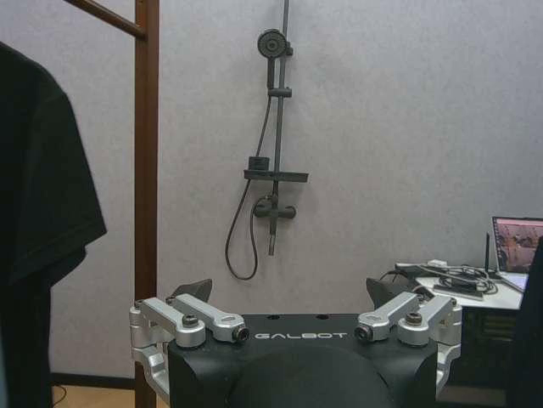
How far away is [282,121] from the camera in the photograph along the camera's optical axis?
154.2 centimetres

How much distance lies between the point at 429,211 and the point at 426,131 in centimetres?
36.6

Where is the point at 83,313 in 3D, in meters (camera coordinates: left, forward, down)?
(0.947, 1.666, 0.523)

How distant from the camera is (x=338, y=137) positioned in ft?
5.047

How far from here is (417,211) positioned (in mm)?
1556

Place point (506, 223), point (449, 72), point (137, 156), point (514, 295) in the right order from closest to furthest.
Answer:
point (137, 156) → point (514, 295) → point (506, 223) → point (449, 72)

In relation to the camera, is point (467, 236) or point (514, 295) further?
point (467, 236)

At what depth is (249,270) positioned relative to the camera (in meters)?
1.615

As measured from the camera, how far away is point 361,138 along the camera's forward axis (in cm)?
153.5

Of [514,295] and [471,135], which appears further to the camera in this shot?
[471,135]

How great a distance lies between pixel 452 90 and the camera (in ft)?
4.913

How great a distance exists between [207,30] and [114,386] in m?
1.792

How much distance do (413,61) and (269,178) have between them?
32.88 inches

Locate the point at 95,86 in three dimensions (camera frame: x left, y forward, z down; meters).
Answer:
(0.830, 1.558, -0.571)

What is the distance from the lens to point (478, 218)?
1.548m

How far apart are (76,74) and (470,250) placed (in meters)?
2.018

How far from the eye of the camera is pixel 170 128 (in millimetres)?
1563

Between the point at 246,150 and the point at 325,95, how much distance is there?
0.436 m

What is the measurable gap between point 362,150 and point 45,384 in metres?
1.413

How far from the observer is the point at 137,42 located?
27.78 inches

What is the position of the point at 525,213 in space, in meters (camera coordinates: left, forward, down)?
(-1.168, 1.537, 0.024)

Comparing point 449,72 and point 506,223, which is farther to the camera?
point 449,72

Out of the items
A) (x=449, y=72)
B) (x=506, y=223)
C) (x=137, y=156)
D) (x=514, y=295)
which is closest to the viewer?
(x=137, y=156)
